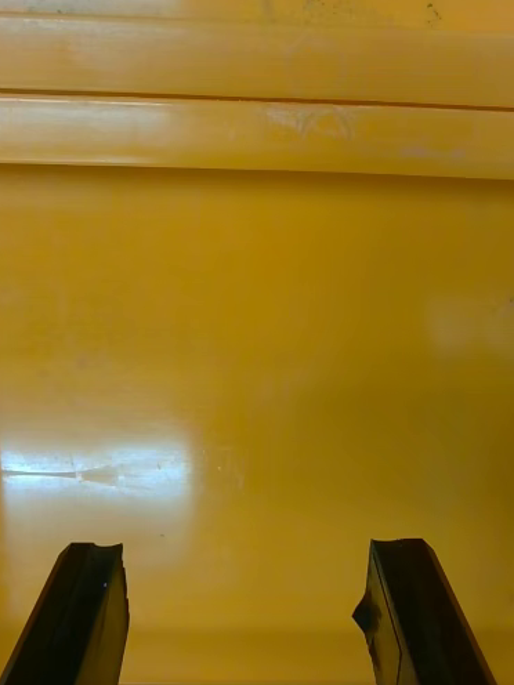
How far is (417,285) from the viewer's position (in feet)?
0.663

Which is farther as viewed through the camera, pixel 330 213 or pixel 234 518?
pixel 234 518

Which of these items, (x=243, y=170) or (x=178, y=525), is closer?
(x=243, y=170)

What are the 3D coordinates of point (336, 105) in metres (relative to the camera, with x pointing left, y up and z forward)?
(-0.018, 0.053, 0.117)

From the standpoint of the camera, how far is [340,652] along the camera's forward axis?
285mm

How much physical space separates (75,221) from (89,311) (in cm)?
3.4

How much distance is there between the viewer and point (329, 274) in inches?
7.85

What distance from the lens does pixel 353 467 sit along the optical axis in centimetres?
23.7

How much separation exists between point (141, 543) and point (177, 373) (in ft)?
0.294

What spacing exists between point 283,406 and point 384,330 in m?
0.051

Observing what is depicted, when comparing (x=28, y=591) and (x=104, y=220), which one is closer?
(x=104, y=220)

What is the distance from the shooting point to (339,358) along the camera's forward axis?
214 millimetres

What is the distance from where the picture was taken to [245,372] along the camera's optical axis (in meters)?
0.216

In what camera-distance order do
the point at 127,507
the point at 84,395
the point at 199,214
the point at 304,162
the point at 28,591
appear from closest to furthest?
the point at 304,162, the point at 199,214, the point at 84,395, the point at 127,507, the point at 28,591

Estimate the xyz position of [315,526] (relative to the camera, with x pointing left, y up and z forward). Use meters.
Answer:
(-0.026, -0.082, 0.250)

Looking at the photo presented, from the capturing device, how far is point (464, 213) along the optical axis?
19.1 centimetres

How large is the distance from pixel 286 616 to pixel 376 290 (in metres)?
0.172

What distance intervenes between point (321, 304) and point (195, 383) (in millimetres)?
59

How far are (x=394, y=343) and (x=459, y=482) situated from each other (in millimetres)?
76

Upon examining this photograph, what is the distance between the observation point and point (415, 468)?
0.238 m

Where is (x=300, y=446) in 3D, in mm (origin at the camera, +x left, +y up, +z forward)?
(-18, -43, 231)

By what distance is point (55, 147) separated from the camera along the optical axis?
4.73 inches

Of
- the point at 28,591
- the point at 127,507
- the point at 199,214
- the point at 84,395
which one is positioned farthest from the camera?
the point at 28,591
